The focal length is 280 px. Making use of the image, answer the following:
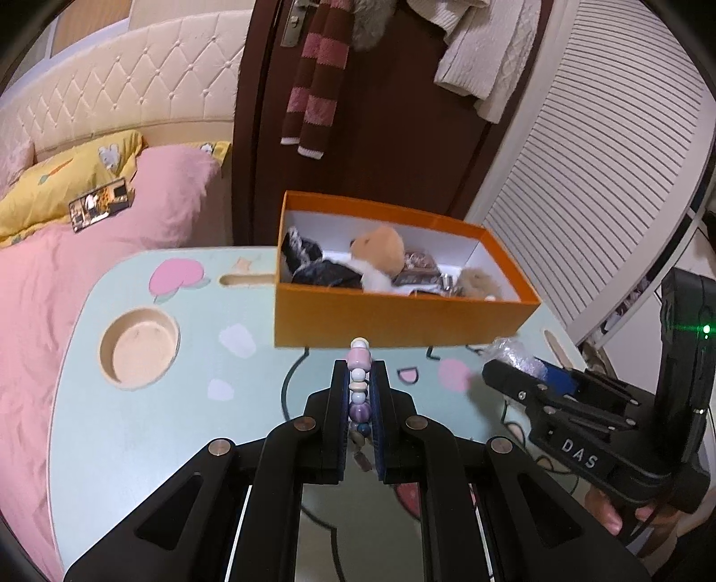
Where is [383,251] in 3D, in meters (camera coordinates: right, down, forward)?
(0.027, -0.046, 0.259)

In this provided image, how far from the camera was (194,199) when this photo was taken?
0.490 m

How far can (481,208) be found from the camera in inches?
33.59

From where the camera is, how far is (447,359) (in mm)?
237

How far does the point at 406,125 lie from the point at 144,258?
0.739m

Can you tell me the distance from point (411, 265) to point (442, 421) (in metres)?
0.161

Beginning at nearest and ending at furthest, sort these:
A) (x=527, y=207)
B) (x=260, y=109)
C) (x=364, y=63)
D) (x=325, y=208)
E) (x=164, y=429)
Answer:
(x=164, y=429), (x=325, y=208), (x=364, y=63), (x=260, y=109), (x=527, y=207)

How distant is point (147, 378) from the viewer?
15.5 centimetres

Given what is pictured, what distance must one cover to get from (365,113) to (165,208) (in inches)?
22.13

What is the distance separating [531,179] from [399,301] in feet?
2.499

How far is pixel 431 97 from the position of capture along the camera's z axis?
0.602 meters

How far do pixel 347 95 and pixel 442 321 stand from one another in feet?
2.237

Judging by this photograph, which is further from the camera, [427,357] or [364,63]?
[364,63]

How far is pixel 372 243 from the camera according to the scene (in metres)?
0.264

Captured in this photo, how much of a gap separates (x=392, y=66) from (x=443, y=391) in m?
0.759

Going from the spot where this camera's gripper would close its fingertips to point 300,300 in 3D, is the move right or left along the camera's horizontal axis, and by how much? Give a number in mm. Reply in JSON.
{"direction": "left", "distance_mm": 34}

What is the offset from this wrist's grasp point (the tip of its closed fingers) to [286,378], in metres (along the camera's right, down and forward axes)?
(-0.050, 0.022, 0.058)

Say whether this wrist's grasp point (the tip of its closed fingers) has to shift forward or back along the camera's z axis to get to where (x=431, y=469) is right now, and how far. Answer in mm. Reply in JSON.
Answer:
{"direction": "back", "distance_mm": 75}

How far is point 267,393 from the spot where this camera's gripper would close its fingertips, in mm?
82

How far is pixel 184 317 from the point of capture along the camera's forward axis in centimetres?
19.8

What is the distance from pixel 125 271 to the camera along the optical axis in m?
0.208

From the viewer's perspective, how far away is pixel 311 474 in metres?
0.063

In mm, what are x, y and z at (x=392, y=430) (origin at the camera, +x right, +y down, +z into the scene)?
(11, 39, 75)

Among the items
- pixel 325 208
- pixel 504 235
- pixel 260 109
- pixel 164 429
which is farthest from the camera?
pixel 504 235

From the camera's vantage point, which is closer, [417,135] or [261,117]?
[261,117]

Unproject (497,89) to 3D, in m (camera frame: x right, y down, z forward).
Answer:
(0.374, -0.554, 0.493)

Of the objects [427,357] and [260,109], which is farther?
[260,109]
